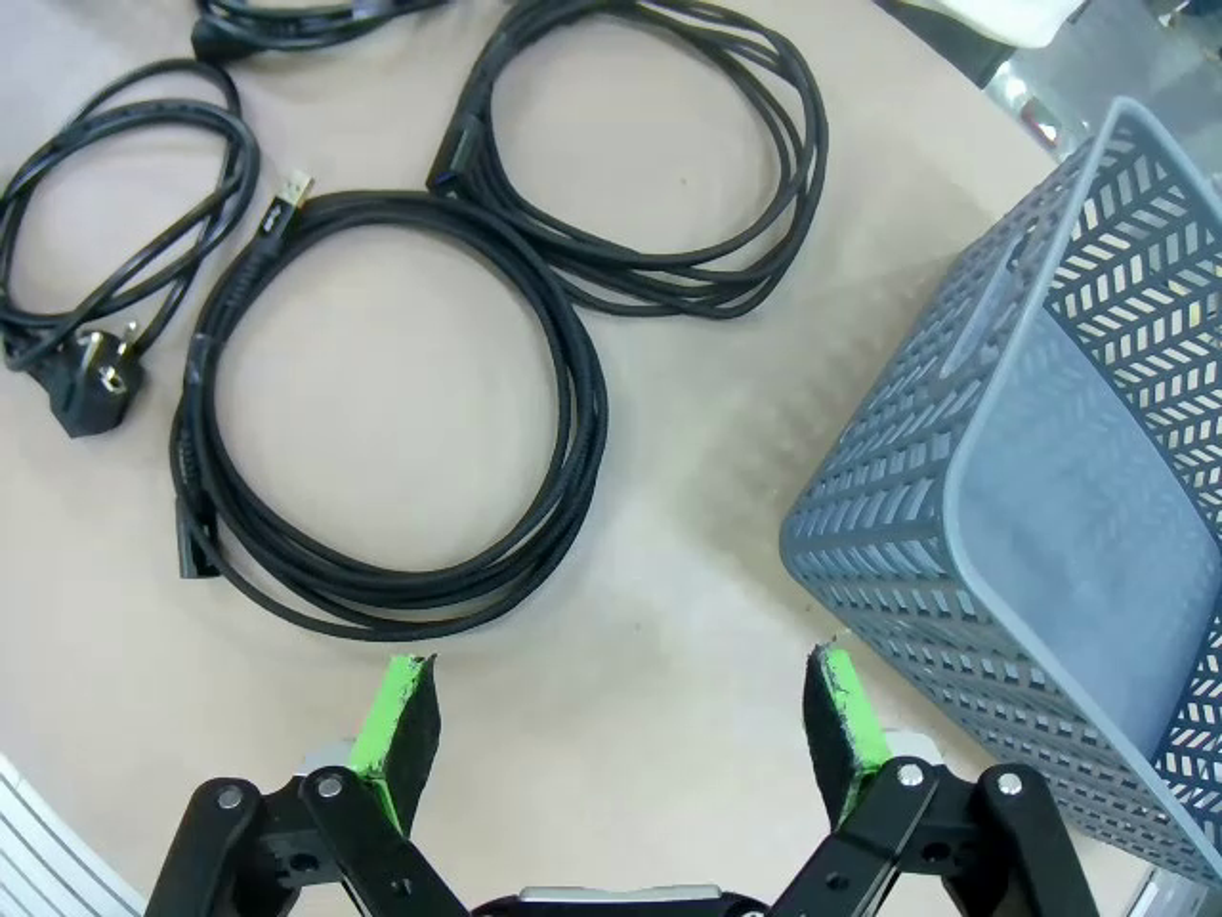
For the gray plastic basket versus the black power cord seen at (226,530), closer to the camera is the black power cord.
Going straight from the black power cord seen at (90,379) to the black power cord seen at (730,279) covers 0.254 m.
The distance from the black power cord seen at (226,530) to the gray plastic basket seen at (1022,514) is 0.346 m.
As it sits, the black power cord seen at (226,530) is 0.016 m tall.
